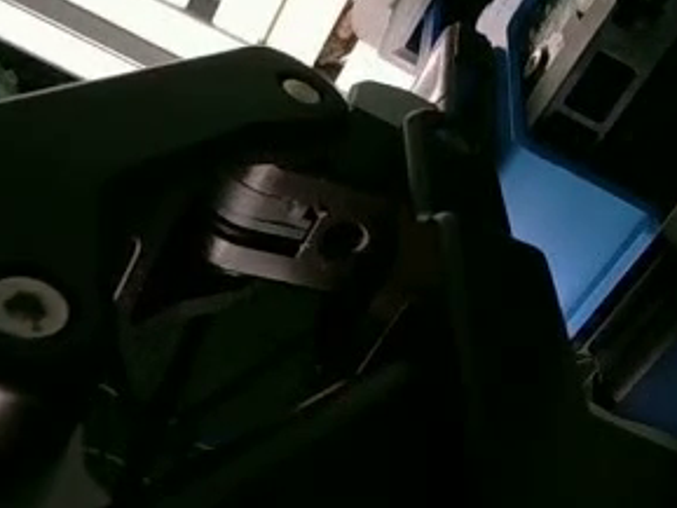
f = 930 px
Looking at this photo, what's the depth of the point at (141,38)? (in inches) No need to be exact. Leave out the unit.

11

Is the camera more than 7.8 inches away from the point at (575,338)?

Nope.

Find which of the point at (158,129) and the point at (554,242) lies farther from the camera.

point at (554,242)

